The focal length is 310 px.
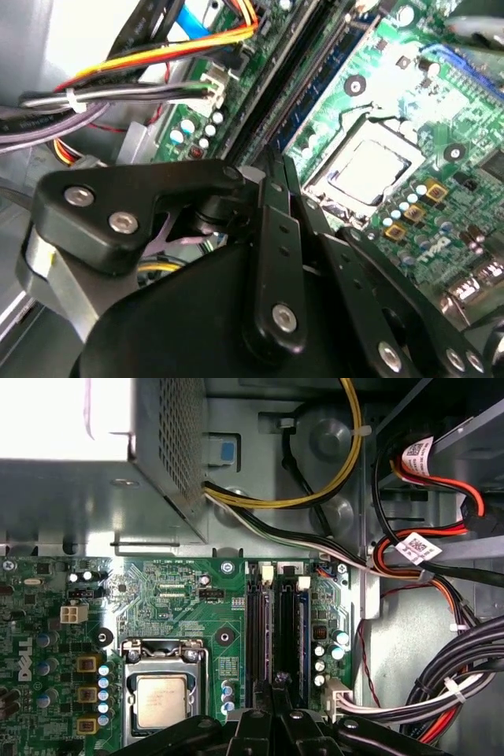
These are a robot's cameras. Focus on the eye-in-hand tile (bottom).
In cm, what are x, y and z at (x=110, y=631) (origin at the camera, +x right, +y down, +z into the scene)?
(-8.7, 3.7, 19.1)

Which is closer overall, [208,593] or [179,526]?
[179,526]

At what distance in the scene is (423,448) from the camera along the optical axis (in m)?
0.142

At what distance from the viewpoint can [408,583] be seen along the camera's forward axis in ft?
0.710

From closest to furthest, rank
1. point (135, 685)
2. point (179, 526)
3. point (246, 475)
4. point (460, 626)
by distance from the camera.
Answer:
point (179, 526) → point (460, 626) → point (135, 685) → point (246, 475)

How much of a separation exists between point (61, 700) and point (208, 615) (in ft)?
0.341

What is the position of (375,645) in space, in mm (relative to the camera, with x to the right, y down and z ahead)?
(86, 52, 216)

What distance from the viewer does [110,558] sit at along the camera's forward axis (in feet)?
0.630

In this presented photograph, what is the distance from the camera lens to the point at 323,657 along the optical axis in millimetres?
191

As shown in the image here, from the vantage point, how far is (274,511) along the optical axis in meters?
0.207

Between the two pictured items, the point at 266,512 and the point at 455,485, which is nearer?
the point at 455,485

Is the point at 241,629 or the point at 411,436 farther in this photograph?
the point at 241,629

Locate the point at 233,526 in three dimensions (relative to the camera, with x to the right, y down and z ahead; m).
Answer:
(-0.012, -0.029, 0.206)

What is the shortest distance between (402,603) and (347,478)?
10.6cm

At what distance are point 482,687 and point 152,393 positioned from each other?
17.5 centimetres

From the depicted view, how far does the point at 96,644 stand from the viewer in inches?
7.51

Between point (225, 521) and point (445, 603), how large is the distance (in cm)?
16.7

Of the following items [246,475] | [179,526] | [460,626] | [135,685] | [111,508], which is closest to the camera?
[111,508]

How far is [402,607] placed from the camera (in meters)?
0.219

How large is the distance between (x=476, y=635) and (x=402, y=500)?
0.326ft

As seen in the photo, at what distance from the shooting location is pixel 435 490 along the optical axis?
20.5 cm

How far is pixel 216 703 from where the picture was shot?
0.194 metres

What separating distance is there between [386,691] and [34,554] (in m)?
0.251
